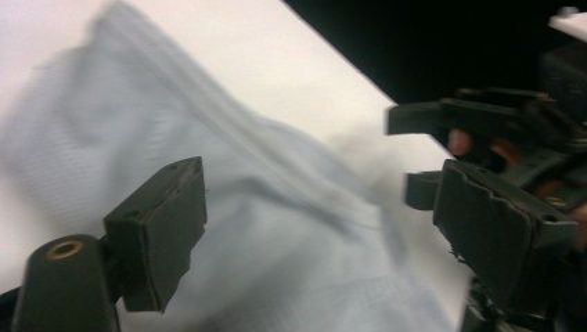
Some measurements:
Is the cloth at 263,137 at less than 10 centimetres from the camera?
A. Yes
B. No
B.
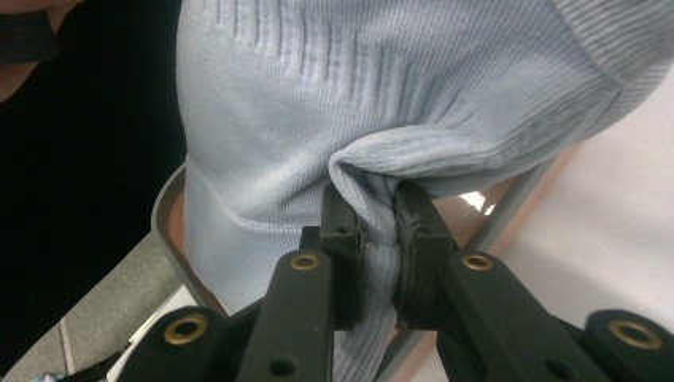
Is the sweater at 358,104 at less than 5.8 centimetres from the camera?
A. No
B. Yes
A.
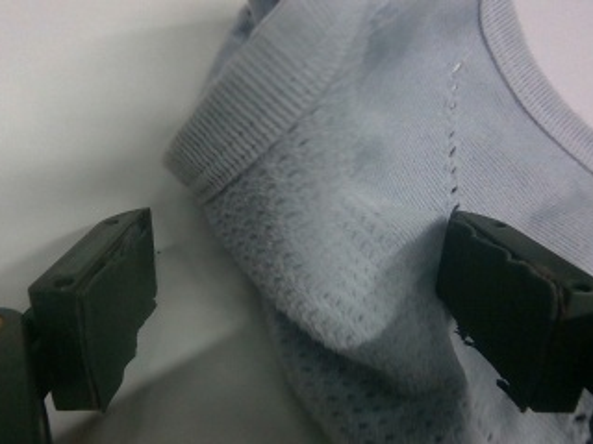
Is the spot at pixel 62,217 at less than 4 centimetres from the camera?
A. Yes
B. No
B.
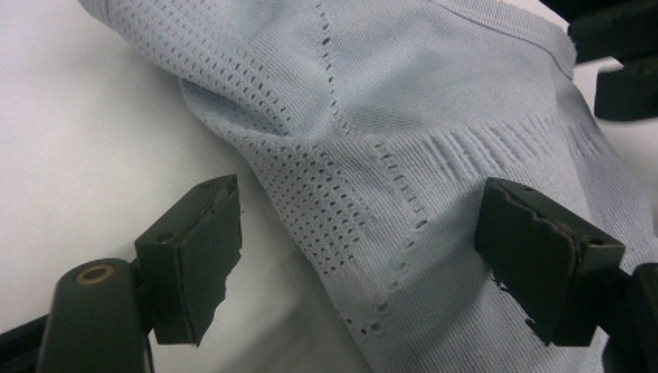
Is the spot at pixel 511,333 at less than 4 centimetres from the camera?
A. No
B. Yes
A.
